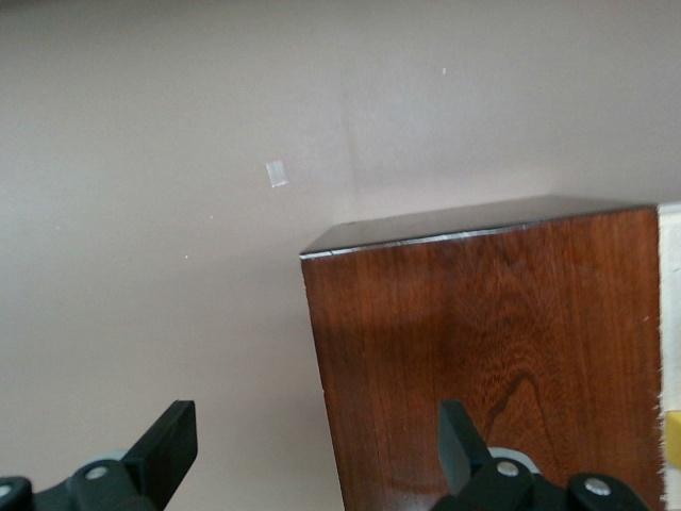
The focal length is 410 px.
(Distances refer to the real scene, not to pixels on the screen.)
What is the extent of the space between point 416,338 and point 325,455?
0.348 meters

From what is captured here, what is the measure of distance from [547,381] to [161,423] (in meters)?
0.281

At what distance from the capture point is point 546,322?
0.303 meters

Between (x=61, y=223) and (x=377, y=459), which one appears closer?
(x=377, y=459)

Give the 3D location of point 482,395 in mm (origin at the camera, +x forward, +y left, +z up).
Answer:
(318, -108, -105)

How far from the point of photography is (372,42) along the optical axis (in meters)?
0.474

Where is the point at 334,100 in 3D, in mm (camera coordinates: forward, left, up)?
(490, 11, 190)

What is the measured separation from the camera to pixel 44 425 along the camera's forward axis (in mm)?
612

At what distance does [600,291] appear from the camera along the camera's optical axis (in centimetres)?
29.4

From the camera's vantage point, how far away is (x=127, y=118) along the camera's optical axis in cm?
51.6

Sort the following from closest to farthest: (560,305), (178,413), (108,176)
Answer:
(178,413) → (560,305) → (108,176)

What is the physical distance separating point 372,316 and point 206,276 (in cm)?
30.7

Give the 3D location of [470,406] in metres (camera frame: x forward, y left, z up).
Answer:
(0.321, -0.099, -0.114)

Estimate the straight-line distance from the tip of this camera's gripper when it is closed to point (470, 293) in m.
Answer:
0.178

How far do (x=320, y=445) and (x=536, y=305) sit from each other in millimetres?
395

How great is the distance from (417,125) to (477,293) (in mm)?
259

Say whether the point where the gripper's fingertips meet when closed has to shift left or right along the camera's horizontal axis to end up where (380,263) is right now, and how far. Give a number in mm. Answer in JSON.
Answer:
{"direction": "right", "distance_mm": 37}

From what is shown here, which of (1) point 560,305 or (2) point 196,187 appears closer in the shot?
(1) point 560,305

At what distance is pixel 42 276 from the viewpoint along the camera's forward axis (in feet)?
1.863

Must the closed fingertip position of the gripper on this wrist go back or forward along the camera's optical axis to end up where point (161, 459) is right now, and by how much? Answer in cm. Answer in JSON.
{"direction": "back", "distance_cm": 4.0}

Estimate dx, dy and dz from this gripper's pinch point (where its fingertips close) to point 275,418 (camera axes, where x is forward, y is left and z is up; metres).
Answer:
(0.409, 0.086, -0.159)

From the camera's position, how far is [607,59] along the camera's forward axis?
454mm

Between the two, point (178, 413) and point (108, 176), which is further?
point (108, 176)

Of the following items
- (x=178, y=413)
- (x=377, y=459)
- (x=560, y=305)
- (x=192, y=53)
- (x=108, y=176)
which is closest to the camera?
(x=178, y=413)

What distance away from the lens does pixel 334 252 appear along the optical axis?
12.24 inches

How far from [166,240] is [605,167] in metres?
0.547

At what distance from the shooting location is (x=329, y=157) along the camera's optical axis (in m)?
0.502
